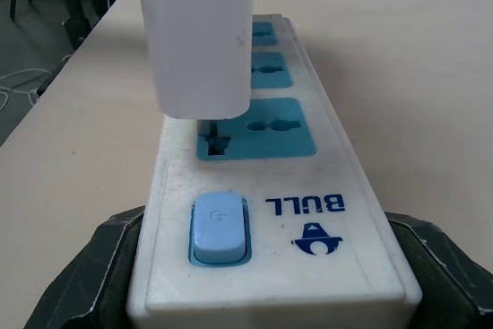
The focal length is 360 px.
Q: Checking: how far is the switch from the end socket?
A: 1.8 inches
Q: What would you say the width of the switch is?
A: 0.4 inches
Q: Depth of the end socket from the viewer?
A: 4.2 inches
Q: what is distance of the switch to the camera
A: 2.8 inches
